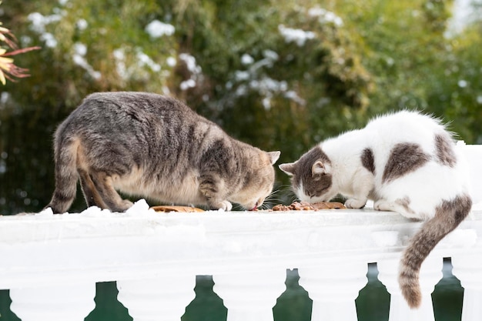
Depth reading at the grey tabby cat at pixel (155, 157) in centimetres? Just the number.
175
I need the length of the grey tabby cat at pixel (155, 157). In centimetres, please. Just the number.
43
